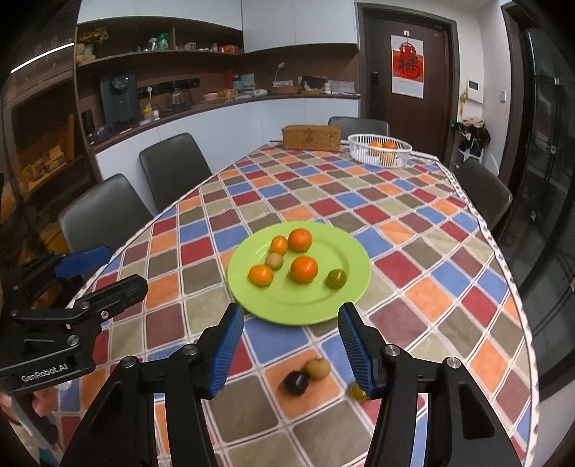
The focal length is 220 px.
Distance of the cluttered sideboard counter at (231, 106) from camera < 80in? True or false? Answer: true
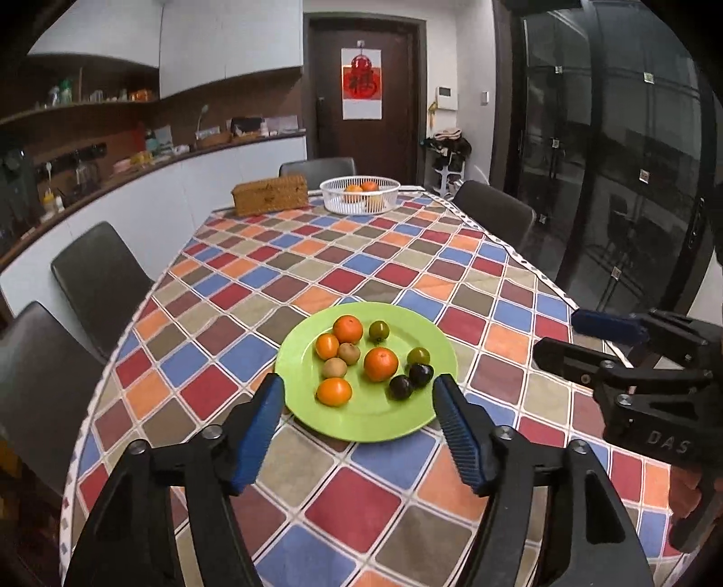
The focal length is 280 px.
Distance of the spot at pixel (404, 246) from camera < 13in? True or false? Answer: false
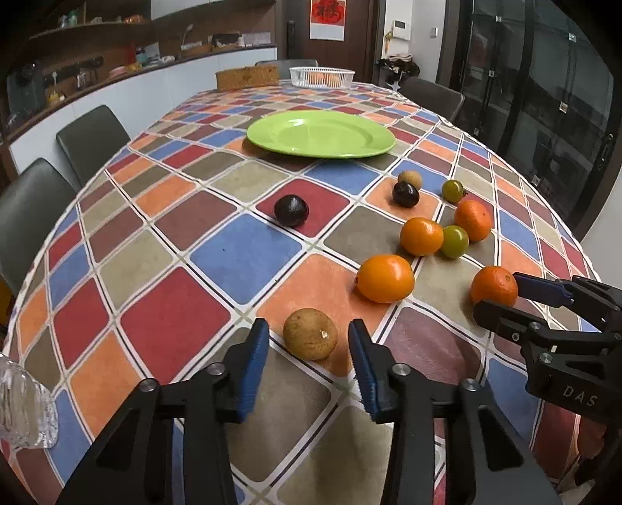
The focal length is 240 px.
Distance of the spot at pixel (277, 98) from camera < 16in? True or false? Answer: false
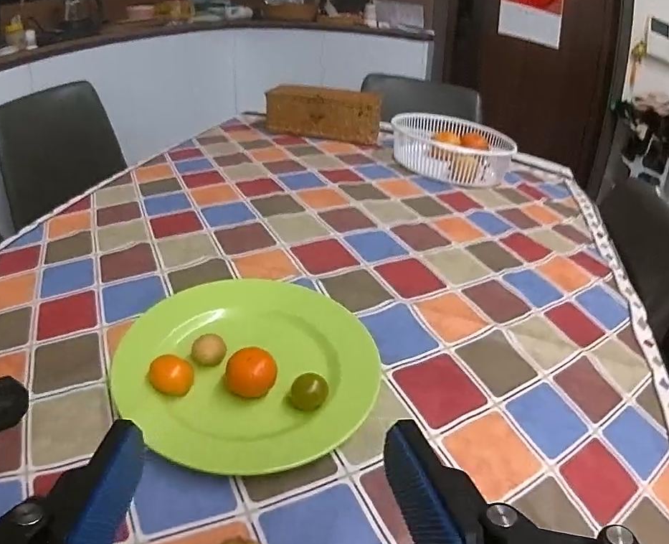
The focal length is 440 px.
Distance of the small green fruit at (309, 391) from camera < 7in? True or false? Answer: false
